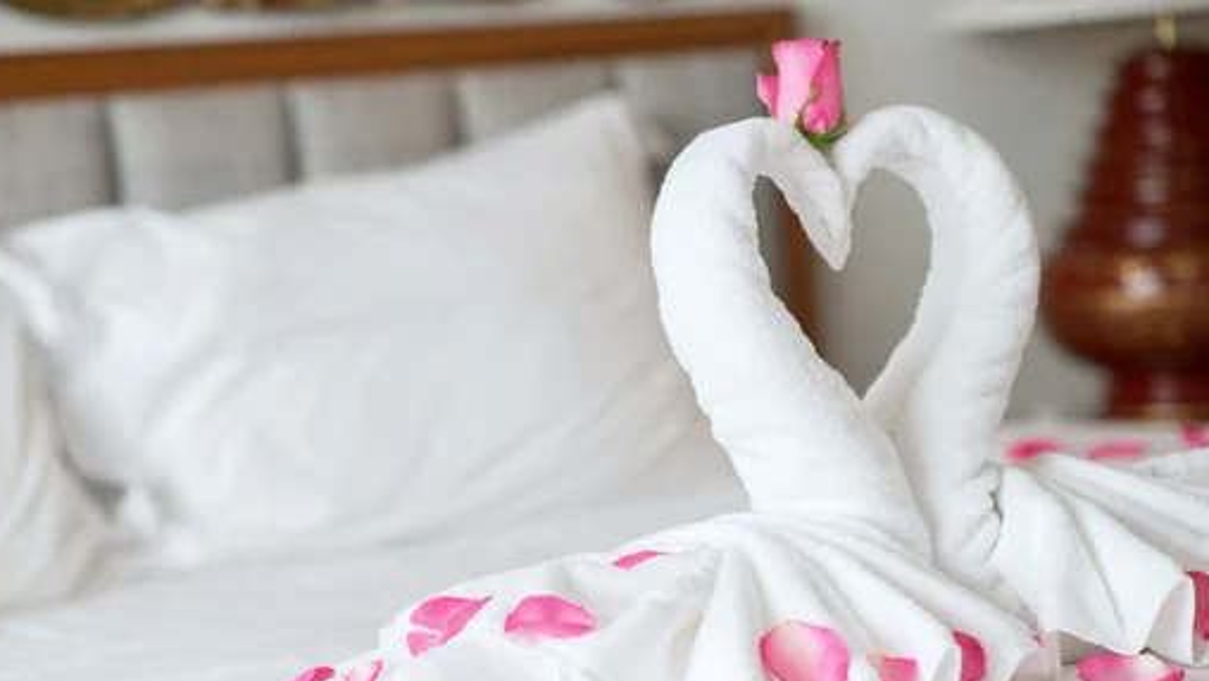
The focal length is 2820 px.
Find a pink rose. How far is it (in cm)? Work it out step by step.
Location: (807, 86)
Endpoints: (796, 41), (819, 139)
Size in the image = sqrt((819 - 796)^2 + (139 - 41)^2) = 101 px
Physical size: about 6.5 cm
Depth = focal length * physical size / size in the image = 2820 * 6.5 / 101 = 181.5 cm
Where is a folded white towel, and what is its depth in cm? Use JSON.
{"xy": [627, 615], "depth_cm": 166.4}
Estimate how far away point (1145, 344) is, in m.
3.118
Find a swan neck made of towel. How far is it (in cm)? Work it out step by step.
Location: (953, 322)
Endpoints: (943, 117), (967, 584)
Size in the image = sqrt((967 - 943)^2 + (584 - 117)^2) = 468 px
Physical size: about 30.9 cm
Depth = focal length * physical size / size in the image = 2820 * 30.9 / 468 = 186.2 cm
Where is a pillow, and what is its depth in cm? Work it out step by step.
Location: (377, 346)
Endpoints: (63, 382), (655, 317)
Size in the image = sqrt((655 - 63)^2 + (382 - 317)^2) = 596 px
Physical size: about 52.9 cm
Depth = focal length * physical size / size in the image = 2820 * 52.9 / 596 = 250.3 cm
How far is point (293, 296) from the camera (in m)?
2.489
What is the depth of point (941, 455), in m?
1.832
